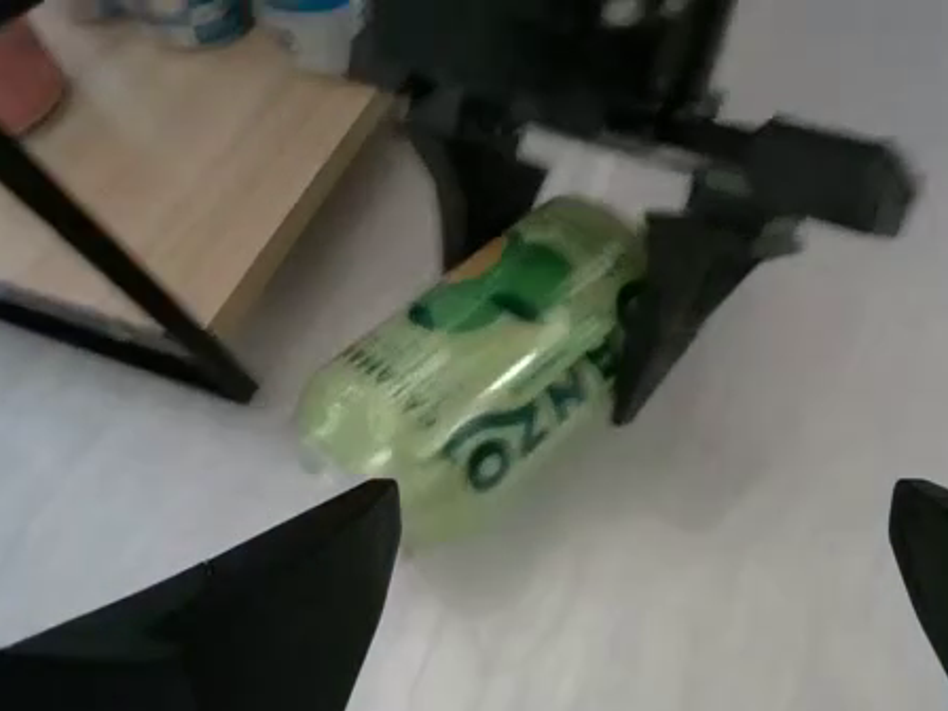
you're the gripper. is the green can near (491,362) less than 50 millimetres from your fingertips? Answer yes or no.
no

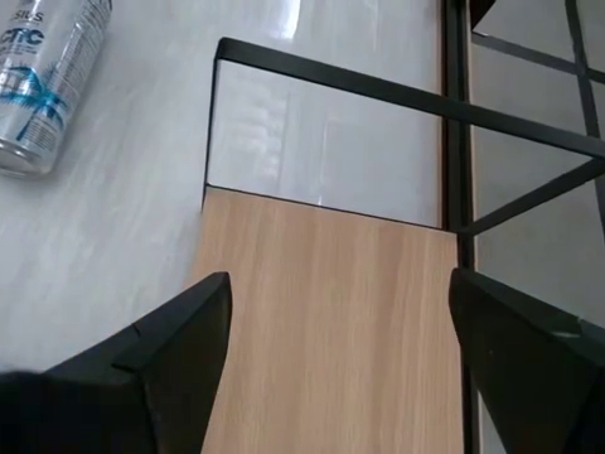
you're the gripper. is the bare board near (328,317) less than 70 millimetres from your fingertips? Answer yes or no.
no

